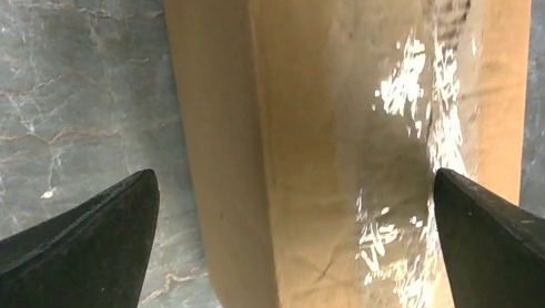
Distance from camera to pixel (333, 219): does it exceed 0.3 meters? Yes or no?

no

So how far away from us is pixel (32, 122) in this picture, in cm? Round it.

21 centimeters

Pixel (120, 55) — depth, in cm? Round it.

22 centimeters

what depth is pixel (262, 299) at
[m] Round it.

0.16 meters

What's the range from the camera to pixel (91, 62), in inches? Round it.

8 inches

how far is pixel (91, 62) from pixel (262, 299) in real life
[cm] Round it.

13 centimeters

